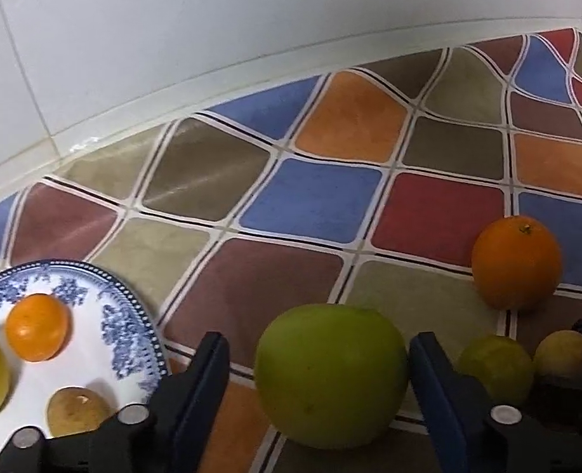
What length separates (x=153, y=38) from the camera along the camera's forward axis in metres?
0.219

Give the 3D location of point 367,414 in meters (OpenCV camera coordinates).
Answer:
(0.021, 0.051, 0.102)

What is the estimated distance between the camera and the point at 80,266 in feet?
0.640

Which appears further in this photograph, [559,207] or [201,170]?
[201,170]

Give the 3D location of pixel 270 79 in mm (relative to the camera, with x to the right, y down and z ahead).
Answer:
(-16, -113, 266)

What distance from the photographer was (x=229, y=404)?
5.58 inches

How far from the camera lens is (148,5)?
0.204 metres

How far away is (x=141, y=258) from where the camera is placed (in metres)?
0.212

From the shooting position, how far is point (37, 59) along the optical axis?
19.2cm

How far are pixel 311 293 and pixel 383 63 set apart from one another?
0.185 metres

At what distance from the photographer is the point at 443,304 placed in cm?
16.0

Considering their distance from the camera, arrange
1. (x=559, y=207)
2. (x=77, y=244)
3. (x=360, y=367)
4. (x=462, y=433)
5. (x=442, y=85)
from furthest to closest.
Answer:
(x=442, y=85) > (x=77, y=244) > (x=559, y=207) > (x=360, y=367) > (x=462, y=433)

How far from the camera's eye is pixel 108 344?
0.526 feet

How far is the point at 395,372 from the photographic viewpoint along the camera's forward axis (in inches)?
4.19

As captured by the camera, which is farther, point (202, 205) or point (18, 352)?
point (202, 205)

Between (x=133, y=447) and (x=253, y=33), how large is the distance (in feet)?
0.834

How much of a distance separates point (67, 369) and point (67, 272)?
0.061 m

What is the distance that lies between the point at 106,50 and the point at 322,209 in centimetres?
17.2

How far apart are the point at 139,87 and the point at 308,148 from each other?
0.124 metres

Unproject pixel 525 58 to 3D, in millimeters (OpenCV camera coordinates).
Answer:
(219, -170, 292)

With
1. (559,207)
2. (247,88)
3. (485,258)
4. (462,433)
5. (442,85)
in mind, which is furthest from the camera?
(442,85)

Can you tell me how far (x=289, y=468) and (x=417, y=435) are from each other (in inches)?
1.85

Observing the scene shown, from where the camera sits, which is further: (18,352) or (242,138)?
(242,138)
